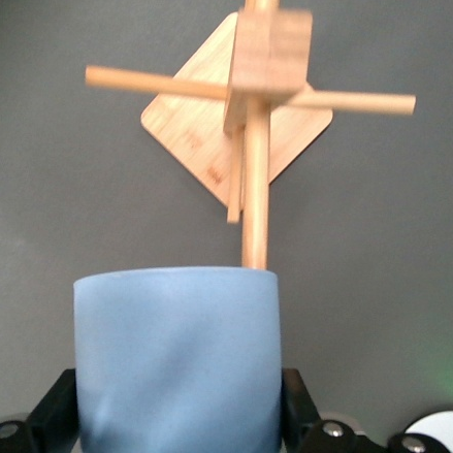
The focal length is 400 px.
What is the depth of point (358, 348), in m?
0.525
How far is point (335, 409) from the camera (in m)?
0.548
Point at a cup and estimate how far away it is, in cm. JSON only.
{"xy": [180, 359], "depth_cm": 11.6}
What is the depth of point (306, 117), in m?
0.453
